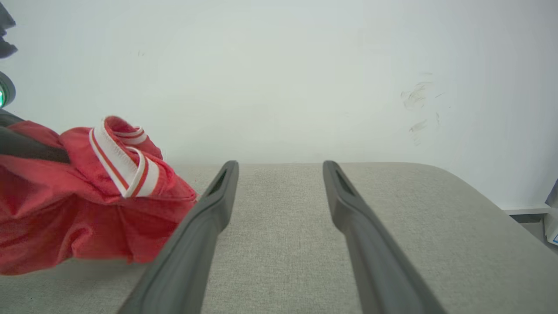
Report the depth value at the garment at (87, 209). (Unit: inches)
7 inches
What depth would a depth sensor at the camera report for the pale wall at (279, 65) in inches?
22 inches
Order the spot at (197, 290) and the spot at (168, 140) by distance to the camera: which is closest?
The spot at (197, 290)
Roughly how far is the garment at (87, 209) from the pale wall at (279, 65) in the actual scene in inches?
20 inches
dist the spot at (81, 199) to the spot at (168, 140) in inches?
21 inches
